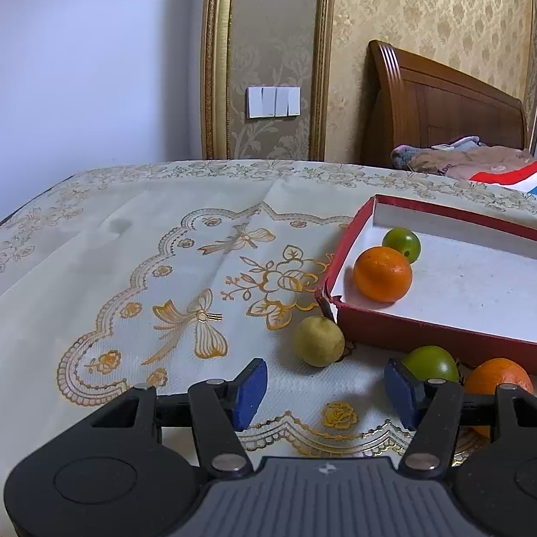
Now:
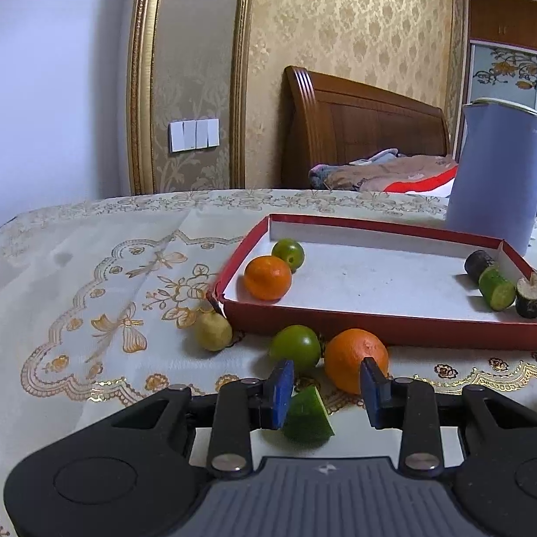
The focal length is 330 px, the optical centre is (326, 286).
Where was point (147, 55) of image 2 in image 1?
[224, 16]
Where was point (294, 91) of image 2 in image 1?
[378, 67]
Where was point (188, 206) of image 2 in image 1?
[271, 176]
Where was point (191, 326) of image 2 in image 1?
[285, 329]
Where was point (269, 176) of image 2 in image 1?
[349, 153]
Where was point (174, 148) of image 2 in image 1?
[252, 114]
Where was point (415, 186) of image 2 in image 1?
[499, 178]
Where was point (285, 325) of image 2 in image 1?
[413, 343]
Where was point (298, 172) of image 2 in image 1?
[380, 151]
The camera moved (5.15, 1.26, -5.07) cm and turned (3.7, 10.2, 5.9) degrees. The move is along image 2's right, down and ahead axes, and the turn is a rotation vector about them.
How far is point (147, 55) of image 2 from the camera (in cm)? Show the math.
In image 1: (224, 16)
Lens distortion: too large to triangulate
Depth by eye ≈ 61.2 cm
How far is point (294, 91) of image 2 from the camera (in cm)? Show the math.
In image 1: (378, 67)
Lens distortion: too large to triangulate
Depth by eye ≈ 108.7 cm
